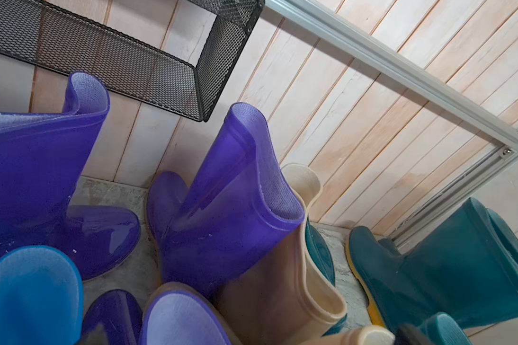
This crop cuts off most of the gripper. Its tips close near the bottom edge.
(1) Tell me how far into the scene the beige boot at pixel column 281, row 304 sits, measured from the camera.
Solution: The beige boot at pixel column 281, row 304 sits 0.297 m from the camera.
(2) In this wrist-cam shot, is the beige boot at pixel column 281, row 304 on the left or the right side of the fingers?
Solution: To line up with the beige boot at pixel column 281, row 304, the gripper must shift right.
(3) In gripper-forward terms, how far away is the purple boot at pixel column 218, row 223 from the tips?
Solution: Measured along the approach axis, the fingertips are short of the purple boot at pixel column 218, row 223 by 0.206 m.
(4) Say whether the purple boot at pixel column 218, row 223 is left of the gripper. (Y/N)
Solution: Y
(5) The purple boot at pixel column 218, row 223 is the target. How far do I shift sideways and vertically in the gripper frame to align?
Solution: To line the gripper up with the purple boot at pixel column 218, row 223 in its own frame, it should move 0.033 m to the left and 0.117 m down.
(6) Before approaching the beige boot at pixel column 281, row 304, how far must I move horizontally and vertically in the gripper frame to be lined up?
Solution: In gripper coordinates, pointing the fingers straight at the beige boot at pixel column 281, row 304 calls for a shift of 0.029 m to the right and 0.159 m down.
